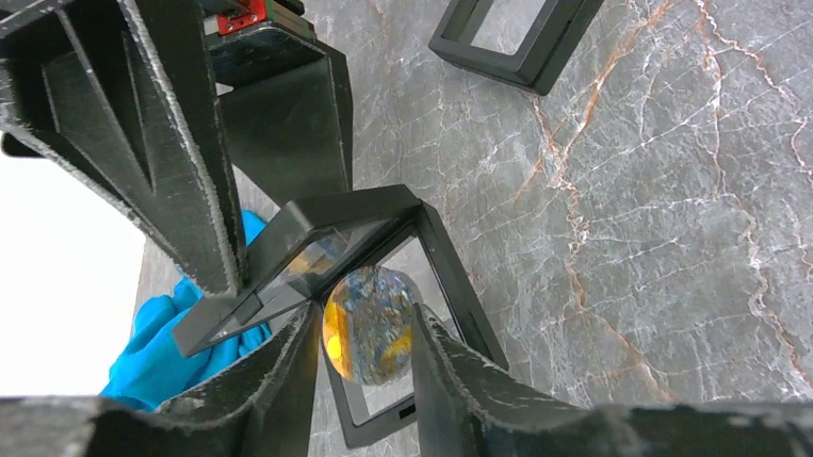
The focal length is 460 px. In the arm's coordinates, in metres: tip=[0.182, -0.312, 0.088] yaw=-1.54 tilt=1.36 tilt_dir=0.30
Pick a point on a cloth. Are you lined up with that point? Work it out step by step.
Cloth: pixel (152, 373)
Where the gripper would land, going straight down: (365, 314)
Error right in the image: about -0.205 m
Error up in the image: about -0.003 m
Image right, in the arm's axes = (cos(yaw), sin(yaw)) = (cos(-1.54), sin(-1.54)) = (0.031, -1.000)
Image up, in the arm's axes = (-sin(yaw), cos(yaw)) = (1.000, 0.031)
Move = error right * image right + error up * image up = -0.205 * (0.031, -1.000) + (-0.003) * (1.000, 0.031) = (-0.009, 0.205) m
Goal = tip + move = (0.182, -0.312) + (-0.009, 0.205) = (0.173, -0.107) m
Length of the move = sqrt((-0.009)^2 + 0.205^2) = 0.205 m
Lined up (within 0.02 m)? 0.205 >= 0.02, so no
